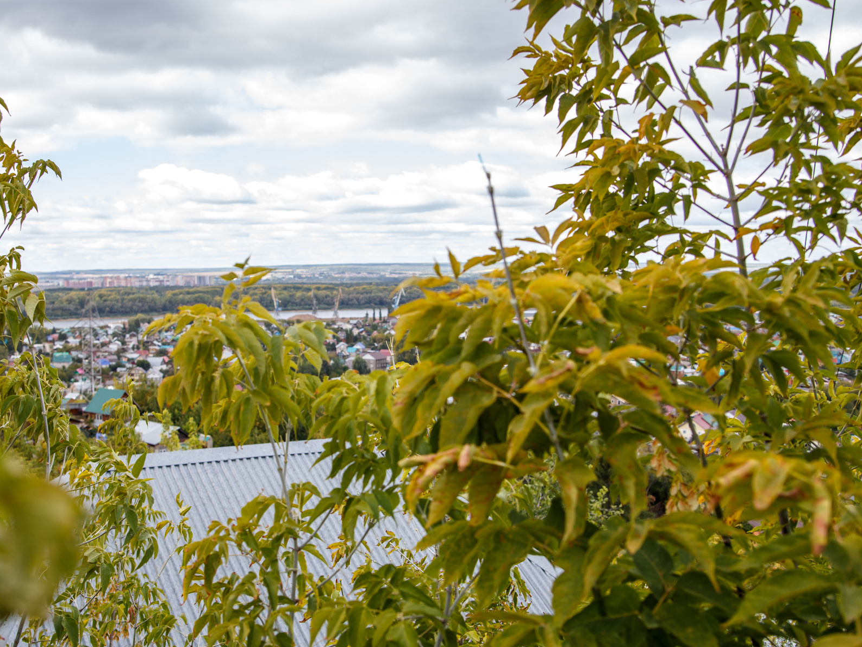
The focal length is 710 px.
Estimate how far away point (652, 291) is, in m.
0.74
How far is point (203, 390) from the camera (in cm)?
81.4
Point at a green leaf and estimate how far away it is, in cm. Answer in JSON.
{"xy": [778, 592], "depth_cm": 59.7}
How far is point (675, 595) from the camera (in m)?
0.67
